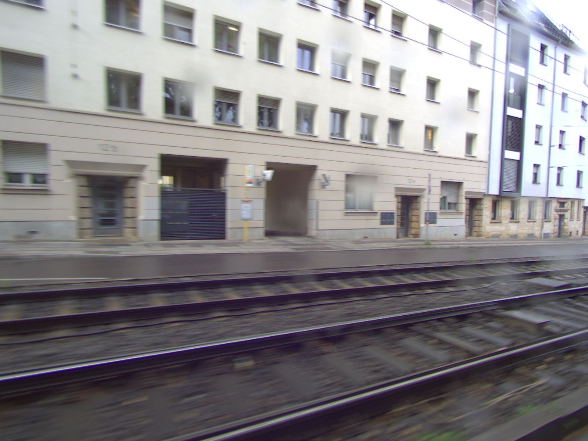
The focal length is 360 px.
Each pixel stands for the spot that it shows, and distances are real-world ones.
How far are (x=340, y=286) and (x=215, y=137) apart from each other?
1117 centimetres

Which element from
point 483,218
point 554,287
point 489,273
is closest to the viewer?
point 554,287

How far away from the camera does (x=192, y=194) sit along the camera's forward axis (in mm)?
15819

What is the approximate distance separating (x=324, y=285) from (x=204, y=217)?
32.0 ft

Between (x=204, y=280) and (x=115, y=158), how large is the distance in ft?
30.9

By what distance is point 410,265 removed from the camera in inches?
384

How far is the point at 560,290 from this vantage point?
7389mm

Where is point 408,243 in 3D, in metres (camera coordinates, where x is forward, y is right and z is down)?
(18.42, 5.84, 1.12)

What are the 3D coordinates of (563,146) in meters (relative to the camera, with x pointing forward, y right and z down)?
(31.81, 23.92, -6.33)

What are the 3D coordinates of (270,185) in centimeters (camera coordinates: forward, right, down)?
(2446, -158, -229)

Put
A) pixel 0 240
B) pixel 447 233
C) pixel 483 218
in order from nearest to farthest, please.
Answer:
pixel 0 240, pixel 447 233, pixel 483 218

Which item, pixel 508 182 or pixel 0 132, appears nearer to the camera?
pixel 0 132

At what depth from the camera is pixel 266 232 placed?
67.3ft

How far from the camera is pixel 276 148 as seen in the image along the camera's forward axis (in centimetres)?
1745

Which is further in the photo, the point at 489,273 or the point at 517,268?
the point at 517,268

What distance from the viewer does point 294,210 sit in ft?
71.5

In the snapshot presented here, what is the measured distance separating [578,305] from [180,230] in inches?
536

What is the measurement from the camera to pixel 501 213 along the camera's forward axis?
2779cm

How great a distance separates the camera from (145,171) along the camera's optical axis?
573 inches

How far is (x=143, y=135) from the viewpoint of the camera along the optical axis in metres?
14.5

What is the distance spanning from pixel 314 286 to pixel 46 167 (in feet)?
37.1

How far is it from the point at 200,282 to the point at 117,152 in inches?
370

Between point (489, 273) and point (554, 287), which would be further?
point (489, 273)
